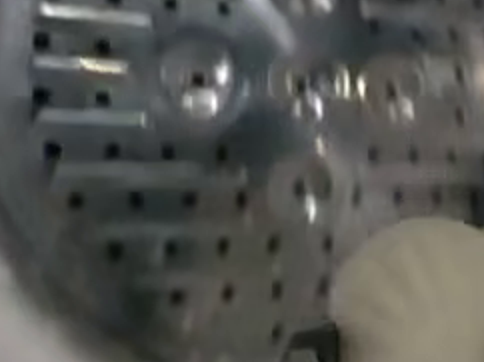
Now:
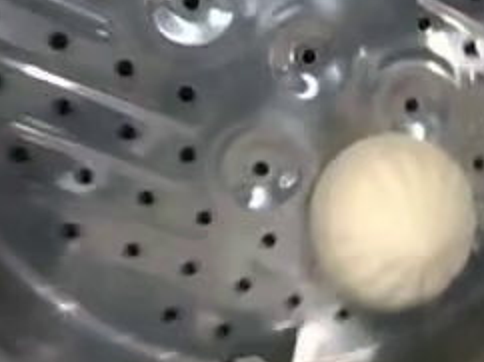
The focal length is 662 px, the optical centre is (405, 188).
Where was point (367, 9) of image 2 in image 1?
[328, 32]
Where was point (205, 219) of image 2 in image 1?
[273, 245]
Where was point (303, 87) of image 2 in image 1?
[305, 110]
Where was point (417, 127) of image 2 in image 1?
[402, 107]
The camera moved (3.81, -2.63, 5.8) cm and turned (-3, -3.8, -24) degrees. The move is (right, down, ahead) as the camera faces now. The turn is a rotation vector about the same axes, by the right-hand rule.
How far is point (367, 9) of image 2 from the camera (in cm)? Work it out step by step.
Match in image 1: (328, 32)
Lens distortion: small
Corrected for the turn = (328, 32) rotated by (3, 3.8, 24) degrees = (448, -13)
Parallax in x = 448 - 367 = 81 px
Pixels from centre = 448 - 405 = 43 px
Depth = (focal length * move right - pixels from centre * move ahead) / parallax = (662 * 3.81 - 43 * 5.8) / 81 = (2522.22 - 249.4) / 81 = 2272.82 / 81 = 28.1 cm
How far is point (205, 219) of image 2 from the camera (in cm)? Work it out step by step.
Match in image 1: (273, 245)
Lens distortion: small
Corrected for the turn = (273, 245) rotated by (3, 3.8, 24) degrees = (313, 162)
Parallax in x = 313 - 205 = 108 px
Pixels from centre = 313 - 405 = -92 px
Depth = (focal length * move right - pixels from centre * move ahead) / parallax = (662 * 3.81 - (-92) * 5.8) / 108 = (2522.22 - (-533.6)) / 108 = 3055.82 / 108 = 28.3 cm
